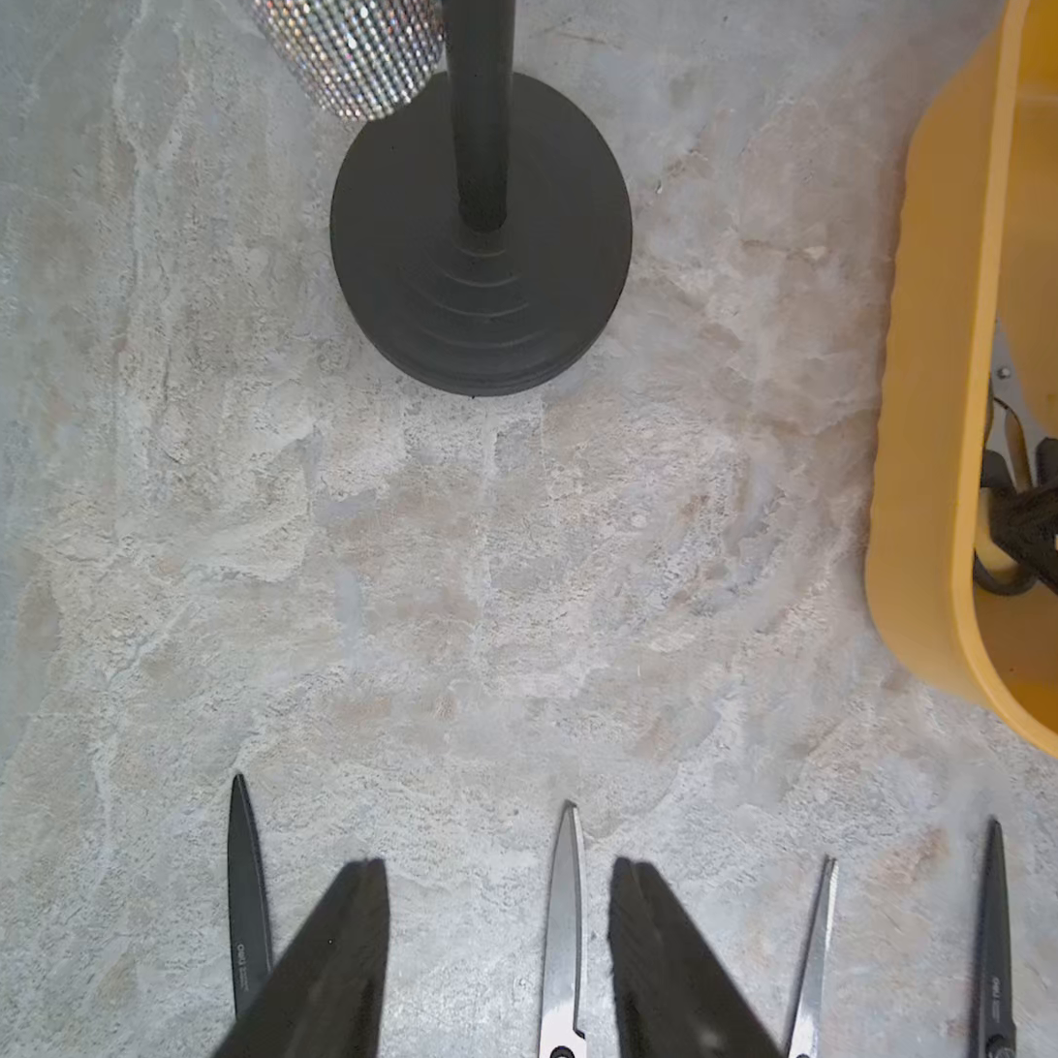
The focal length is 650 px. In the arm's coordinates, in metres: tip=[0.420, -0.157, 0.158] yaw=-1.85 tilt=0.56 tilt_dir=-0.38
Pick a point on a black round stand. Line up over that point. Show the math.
Black round stand: pixel (481, 247)
Where the gripper would land: (489, 685)
Error right in the image: about -0.002 m
Error up in the image: about 0.143 m
Image right, in the arm's axes = (cos(yaw), sin(yaw)) = (cos(-1.85), sin(-1.85)) = (-0.276, -0.961)
Image up, in the arm's axes = (-sin(yaw), cos(yaw)) = (0.961, -0.276)
Move = error right * image right + error up * image up = -0.002 * (-0.276, -0.961) + 0.143 * (0.961, -0.276) = (0.138, -0.038) m
New position = tip + move = (0.420, -0.157) + (0.138, -0.038) = (0.558, -0.195) m
Distance to move = sqrt(0.138^2 + (-0.038)^2) = 0.143 m
Lined up before the move (within 0.02 m)? 0.143 >= 0.02, so no
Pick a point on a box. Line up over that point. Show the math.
Box: pixel (918, 469)
Where the gripper would land: (489, 685)
Error right in the image: about 0.135 m
Error up in the image: about 0.068 m
Image right, in the arm's axes = (cos(yaw), sin(yaw)) = (cos(-1.85), sin(-1.85)) = (-0.276, -0.961)
Image up, in the arm's axes = (-sin(yaw), cos(yaw)) = (0.961, -0.276)
Move = error right * image right + error up * image up = 0.135 * (-0.276, -0.961) + 0.068 * (0.961, -0.276) = (0.028, -0.149) m
New position = tip + move = (0.420, -0.157) + (0.028, -0.149) = (0.448, -0.306) m
Distance to move = sqrt(0.028^2 + (-0.149)^2) = 0.152 m
Lined up before the move (within 0.02 m)? 0.152 >= 0.02, so no
